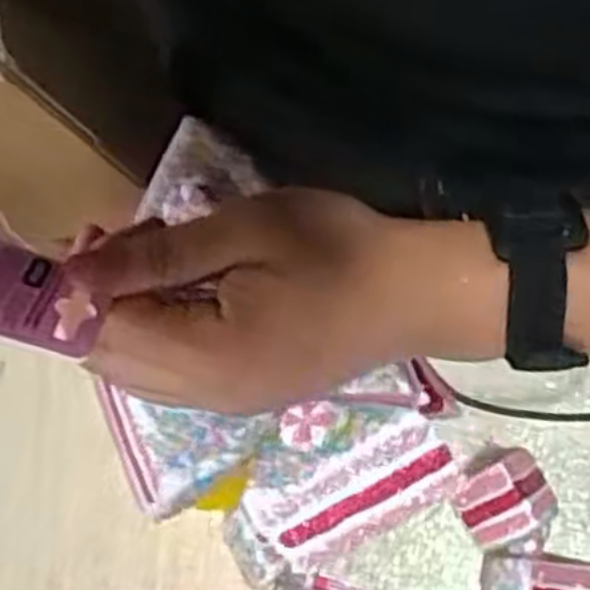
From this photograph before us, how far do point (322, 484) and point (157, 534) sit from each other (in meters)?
0.362

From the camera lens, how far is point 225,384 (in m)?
0.344

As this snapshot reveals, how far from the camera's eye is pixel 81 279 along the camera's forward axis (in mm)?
332

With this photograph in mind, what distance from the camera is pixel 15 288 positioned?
0.327 meters

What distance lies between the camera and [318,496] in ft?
1.382

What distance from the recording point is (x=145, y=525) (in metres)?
0.753

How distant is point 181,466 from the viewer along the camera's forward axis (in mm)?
443

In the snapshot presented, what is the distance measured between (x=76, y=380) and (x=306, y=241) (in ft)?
1.595

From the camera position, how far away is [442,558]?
28.04 inches

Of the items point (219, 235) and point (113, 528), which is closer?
point (219, 235)

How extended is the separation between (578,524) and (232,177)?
1.266ft

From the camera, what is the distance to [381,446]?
41.4 centimetres

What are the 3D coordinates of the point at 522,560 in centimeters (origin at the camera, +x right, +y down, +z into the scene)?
(15.1, 17.6, 63.6)

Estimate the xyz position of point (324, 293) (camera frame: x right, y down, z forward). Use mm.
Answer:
(11, 0, 335)

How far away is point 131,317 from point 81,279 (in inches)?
0.79

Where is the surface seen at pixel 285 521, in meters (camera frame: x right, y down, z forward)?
(-0.003, 0.097, 0.426)

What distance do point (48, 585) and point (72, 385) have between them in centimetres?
14.7

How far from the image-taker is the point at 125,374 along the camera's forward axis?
0.353m

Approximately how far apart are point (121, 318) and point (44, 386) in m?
0.470
